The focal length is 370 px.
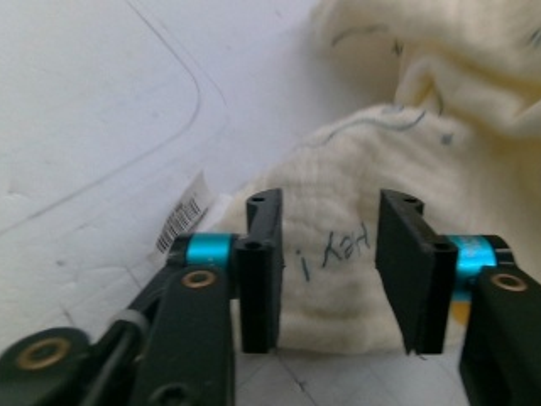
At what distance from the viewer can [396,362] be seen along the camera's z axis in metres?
0.12

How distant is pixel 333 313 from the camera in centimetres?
9.4

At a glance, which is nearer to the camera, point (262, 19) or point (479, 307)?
point (479, 307)

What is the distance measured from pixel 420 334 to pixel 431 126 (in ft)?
0.22

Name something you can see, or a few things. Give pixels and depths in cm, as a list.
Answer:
- cloth [409,170]: 10.9 cm
- sewn-in label [181,222]: 12.0 cm

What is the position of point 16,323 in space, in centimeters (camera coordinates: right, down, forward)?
(-6.9, 3.3, 10.4)

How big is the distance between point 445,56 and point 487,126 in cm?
3.0

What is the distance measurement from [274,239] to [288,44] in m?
0.13

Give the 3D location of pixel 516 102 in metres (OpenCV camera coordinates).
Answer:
(0.083, -0.034, 0.117)

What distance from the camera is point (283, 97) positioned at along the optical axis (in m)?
0.16

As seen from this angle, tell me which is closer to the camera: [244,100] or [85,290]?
[85,290]

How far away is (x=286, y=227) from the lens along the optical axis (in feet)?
0.32

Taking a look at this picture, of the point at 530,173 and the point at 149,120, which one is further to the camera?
the point at 149,120

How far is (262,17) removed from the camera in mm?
181

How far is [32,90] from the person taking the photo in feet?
0.46

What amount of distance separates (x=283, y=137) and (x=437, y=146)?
0.06 m

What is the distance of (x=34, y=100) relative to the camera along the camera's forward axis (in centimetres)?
13.8

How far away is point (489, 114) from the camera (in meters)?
0.12
